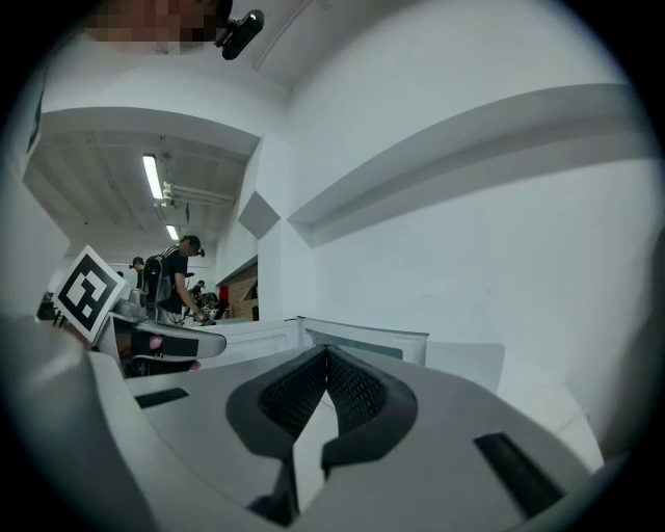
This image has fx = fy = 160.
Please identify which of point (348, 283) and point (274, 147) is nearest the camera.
Point (348, 283)
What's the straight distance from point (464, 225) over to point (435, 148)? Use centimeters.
Around 25 centimetres
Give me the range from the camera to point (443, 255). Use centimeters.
Around 41 centimetres
